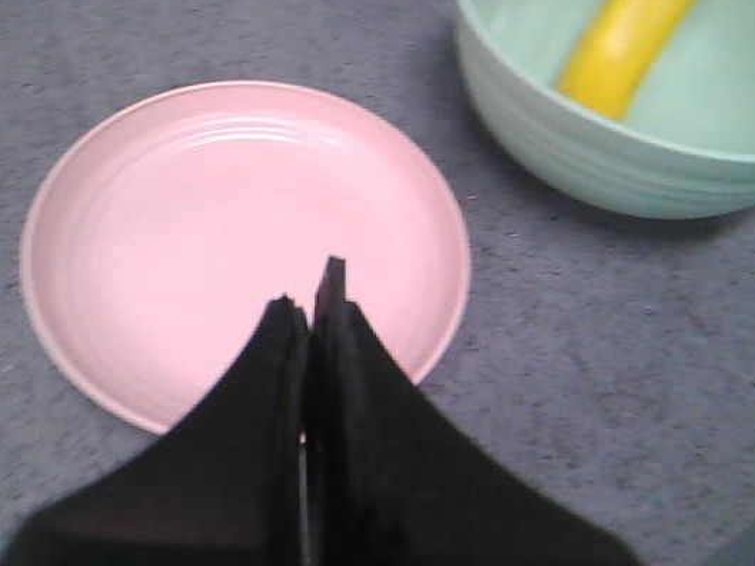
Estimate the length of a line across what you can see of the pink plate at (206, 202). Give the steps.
Real span ~ 19.4 cm
Edges: (25, 289), (455, 203)
Span in pixels = sqrt((455 - 25)**2 + (289 - 203)**2) = 439 px
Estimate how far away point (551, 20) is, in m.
0.417
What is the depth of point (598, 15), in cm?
37.3
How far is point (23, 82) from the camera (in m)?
0.404
